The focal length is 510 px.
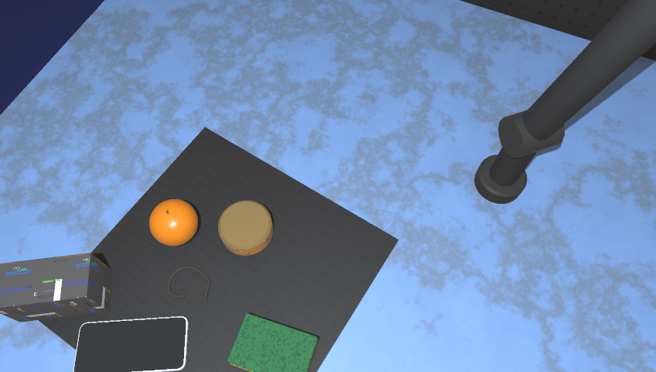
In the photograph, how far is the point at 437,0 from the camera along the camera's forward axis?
107.6 centimetres

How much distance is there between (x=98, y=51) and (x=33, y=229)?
382 millimetres

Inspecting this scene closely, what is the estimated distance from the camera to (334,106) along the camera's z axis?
0.950m

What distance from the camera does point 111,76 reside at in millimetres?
983

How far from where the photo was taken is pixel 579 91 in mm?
580

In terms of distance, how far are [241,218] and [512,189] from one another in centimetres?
44.2

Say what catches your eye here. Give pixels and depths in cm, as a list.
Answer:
- phone (132, 346): 74.2 cm
- sponge (271, 347): 72.2 cm
- box (54, 287): 70.6 cm
- can (245, 228): 79.8 cm

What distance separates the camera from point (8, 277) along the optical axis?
713 millimetres

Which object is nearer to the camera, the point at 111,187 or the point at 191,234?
the point at 191,234

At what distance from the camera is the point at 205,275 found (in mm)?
794

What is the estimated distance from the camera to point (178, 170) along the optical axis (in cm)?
88.6

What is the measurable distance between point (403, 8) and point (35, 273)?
0.834m

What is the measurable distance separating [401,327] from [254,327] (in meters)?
0.220

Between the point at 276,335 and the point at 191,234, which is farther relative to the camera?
the point at 191,234

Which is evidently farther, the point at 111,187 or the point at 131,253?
the point at 111,187

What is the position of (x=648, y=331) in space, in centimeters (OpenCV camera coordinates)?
(48.0, 21.7, 76.0)

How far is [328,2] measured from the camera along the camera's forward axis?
1073mm

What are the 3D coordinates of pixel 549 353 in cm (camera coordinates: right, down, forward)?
(32.5, 24.6, 74.5)
